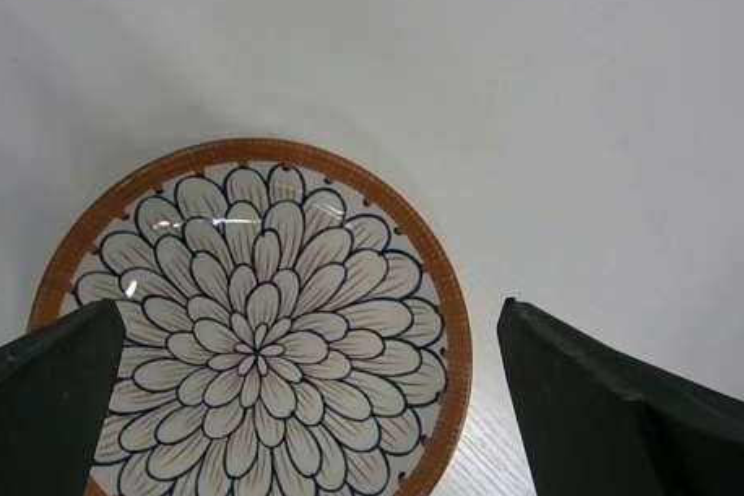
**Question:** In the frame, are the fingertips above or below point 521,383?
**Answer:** above

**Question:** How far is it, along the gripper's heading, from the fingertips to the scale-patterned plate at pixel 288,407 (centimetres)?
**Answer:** roughly 5.7 cm

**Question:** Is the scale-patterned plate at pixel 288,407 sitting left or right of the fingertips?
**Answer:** left

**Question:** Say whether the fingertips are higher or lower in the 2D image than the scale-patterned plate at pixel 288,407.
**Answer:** higher

